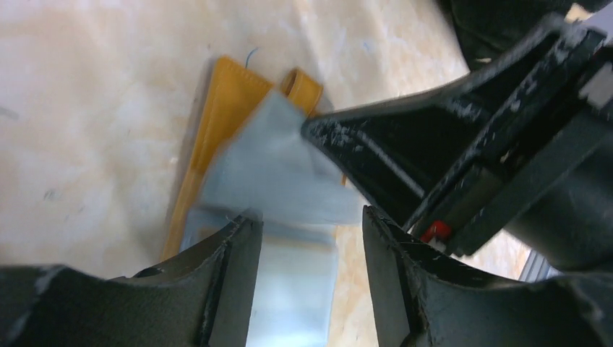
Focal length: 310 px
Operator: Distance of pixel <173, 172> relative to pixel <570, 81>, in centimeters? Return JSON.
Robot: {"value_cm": 15.4}
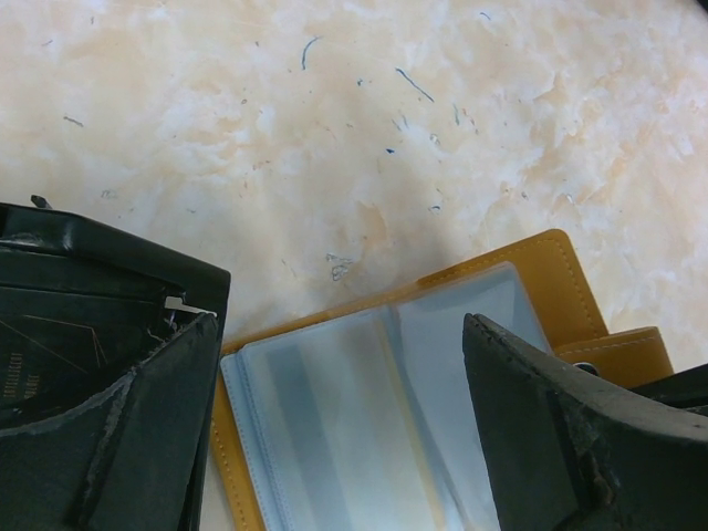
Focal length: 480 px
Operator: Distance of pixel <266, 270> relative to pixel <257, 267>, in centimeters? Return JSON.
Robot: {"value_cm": 0.4}
